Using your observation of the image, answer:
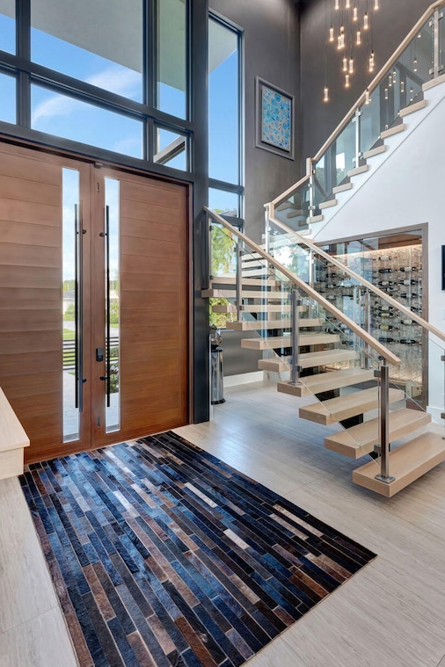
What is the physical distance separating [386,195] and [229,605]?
502 cm

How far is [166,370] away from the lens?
162 inches

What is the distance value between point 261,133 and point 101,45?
392 cm

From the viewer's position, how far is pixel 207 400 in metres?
4.50

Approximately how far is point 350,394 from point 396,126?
3.86m

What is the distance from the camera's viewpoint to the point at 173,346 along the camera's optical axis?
13.7 feet

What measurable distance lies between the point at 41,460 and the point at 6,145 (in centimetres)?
283

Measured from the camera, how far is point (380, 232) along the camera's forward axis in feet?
16.6

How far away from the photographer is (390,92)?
5.09 metres

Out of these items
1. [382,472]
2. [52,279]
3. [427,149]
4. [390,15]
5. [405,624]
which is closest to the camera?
[405,624]

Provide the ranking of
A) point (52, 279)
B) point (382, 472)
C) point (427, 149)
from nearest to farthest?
1. point (382, 472)
2. point (52, 279)
3. point (427, 149)

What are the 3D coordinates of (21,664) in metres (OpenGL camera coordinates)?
(-0.83, -1.35, -1.57)

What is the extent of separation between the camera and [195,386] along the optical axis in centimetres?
432

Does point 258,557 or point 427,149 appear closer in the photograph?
point 258,557

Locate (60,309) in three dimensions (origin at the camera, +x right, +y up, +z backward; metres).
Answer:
(-1.53, 0.23, -3.37)

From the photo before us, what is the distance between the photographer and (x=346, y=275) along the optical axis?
480cm

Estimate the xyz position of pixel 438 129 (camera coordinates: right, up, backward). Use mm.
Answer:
(2661, 2528, -4354)

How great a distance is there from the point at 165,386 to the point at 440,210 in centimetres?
392

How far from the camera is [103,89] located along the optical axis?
341 centimetres

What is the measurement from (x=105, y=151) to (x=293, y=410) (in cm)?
386

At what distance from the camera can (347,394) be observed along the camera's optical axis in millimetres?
3453

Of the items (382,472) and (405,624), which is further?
(382,472)

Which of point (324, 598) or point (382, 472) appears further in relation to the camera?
point (382, 472)
